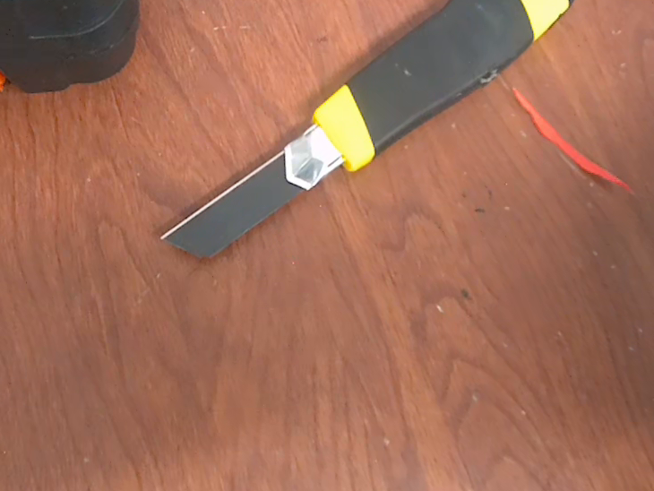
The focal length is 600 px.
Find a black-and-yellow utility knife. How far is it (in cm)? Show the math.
Location: (496, 16)
Edges: (353, 78), (402, 136)
Apparent size = sqrt((402 - 353)^2 + (136 - 78)^2) = 76 px
Real size: about 3.0 cm
Depth = focal length * real size / apparent size = 600 * 3.0 / 76 = 23.7 cm
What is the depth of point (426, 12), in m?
0.278
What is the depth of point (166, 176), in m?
0.252
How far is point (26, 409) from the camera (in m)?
0.224
